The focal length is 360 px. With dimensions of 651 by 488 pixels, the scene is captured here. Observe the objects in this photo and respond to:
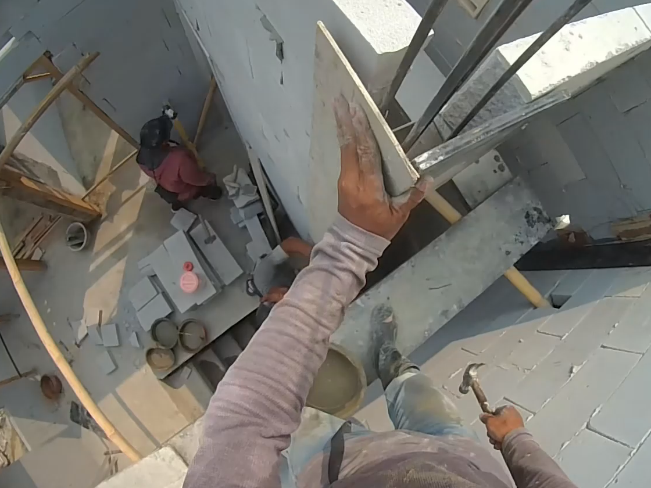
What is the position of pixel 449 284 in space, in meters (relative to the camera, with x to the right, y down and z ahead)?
(0.504, 0.165, 1.396)

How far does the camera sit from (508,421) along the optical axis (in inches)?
22.09

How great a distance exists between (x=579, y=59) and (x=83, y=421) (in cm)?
482.6

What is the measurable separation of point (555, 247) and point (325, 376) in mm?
1509

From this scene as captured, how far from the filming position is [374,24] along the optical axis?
31.2cm

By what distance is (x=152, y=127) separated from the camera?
6.339 ft

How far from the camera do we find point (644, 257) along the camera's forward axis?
109.6 centimetres

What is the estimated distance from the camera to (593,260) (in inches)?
56.95

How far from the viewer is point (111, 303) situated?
3105mm

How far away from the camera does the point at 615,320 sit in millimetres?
951

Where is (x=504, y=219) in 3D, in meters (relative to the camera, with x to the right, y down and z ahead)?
(0.789, -0.116, 1.453)

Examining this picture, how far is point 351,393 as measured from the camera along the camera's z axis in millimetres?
1250

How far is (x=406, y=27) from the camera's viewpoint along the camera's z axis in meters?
0.31

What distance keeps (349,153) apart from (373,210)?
0.07m

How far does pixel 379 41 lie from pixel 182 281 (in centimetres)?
246.0

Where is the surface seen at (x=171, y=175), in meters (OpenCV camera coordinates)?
(-1.022, -0.444, 2.163)

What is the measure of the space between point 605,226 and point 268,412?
6.326ft

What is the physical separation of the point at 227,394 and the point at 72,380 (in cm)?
155.5
